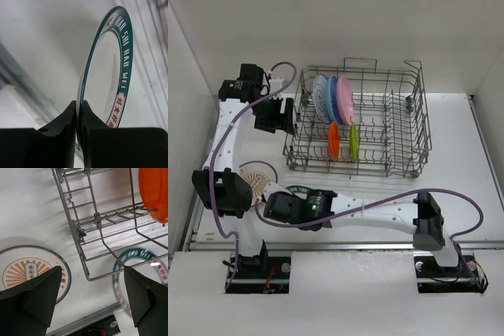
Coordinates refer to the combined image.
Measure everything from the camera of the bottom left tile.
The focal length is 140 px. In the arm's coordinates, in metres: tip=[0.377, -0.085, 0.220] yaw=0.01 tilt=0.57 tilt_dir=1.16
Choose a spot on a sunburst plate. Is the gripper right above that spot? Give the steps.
Sunburst plate: pixel (19, 269)
Where the gripper would land: (73, 231)
Error right in the picture ~ -0.135 m
Error up in the picture ~ -0.082 m
Picture right, in the arm's axes = (cos(yaw), sin(yaw)) = (cos(0.01), sin(0.01)) = (1.000, 0.010)
Picture up, in the arm's axes = (-sin(yaw), cos(yaw)) = (-0.010, 1.000)
Move = error right * picture right + error up * picture up = -0.135 * (1.000, 0.010) + (-0.082) * (-0.010, 1.000) = (-0.134, -0.083) m
Goal = tip + move = (0.377, -0.085) + (-0.134, -0.083) = (0.243, -0.168) m
Distance to move = sqrt((-0.134)**2 + (-0.083)**2) = 0.158 m
Lined up (within 0.02 m)? 0.158 >= 0.02, so no
